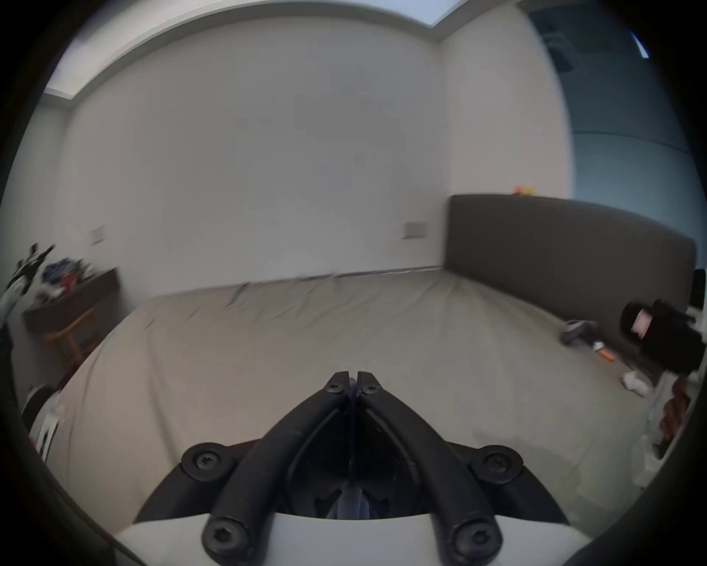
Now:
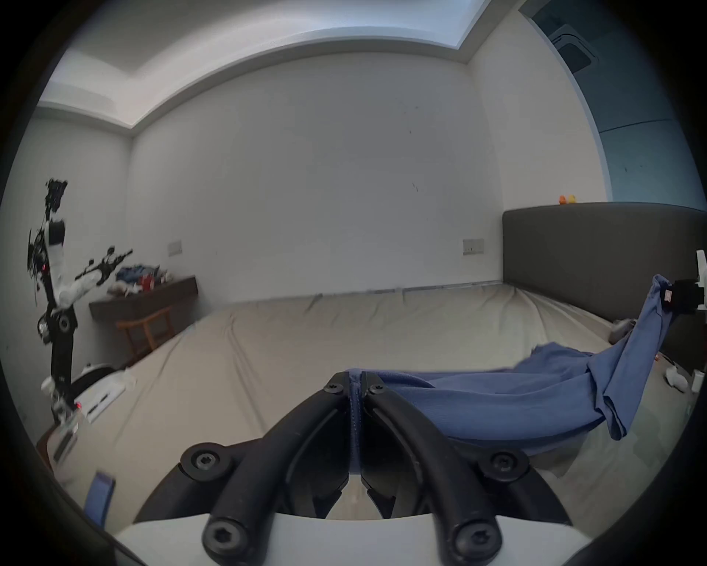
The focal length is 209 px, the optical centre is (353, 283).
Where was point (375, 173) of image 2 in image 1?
[311, 146]
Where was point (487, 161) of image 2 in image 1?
[438, 143]
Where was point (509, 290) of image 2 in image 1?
[451, 279]
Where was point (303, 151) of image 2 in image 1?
[234, 120]
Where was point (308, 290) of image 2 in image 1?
[232, 278]
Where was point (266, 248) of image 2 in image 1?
[186, 231]
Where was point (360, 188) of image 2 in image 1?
[292, 162]
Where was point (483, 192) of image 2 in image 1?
[430, 175]
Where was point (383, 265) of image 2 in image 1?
[315, 249]
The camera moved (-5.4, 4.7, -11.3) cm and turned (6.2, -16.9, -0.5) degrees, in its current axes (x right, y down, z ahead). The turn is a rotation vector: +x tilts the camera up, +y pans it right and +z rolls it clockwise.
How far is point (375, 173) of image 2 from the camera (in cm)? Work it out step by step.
In image 1: (311, 146)
Lens distortion: too large to triangulate
Estimated depth ≈ 116.3 cm
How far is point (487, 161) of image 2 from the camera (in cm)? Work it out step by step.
In image 1: (438, 143)
Lens distortion: too large to triangulate
Estimated depth ≈ 112.4 cm
